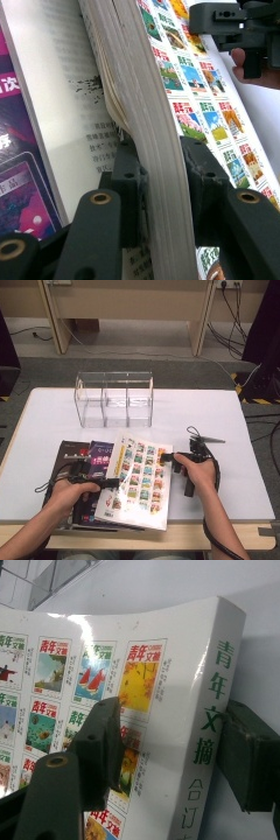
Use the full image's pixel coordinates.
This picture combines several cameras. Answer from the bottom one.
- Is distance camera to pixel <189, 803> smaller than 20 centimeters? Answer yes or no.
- yes
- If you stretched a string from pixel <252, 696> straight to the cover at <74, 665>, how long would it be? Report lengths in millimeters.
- They're about 86 millimeters apart.
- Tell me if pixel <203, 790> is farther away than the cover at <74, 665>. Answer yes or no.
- no
